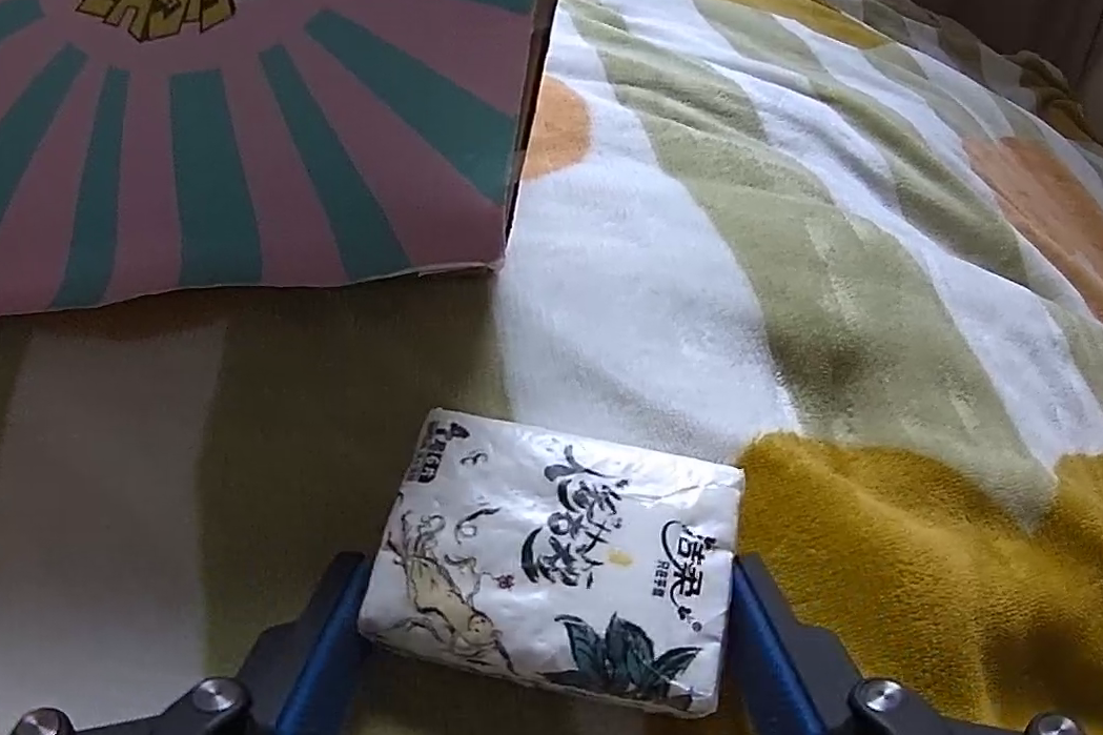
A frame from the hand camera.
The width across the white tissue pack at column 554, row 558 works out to 0.060 m.
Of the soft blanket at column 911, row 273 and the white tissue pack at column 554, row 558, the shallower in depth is the white tissue pack.
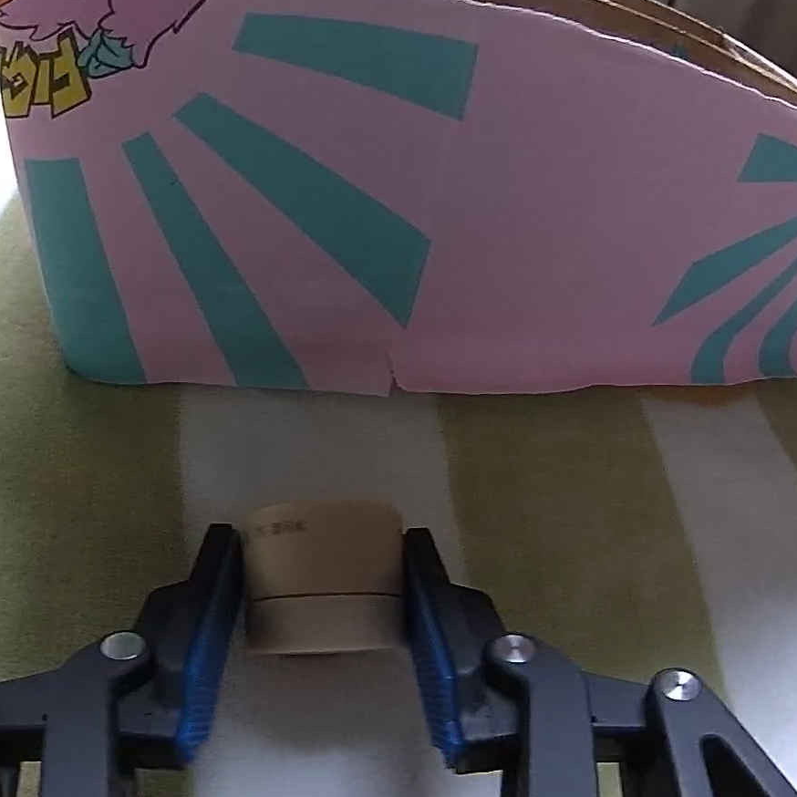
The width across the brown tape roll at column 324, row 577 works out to 0.030 m.
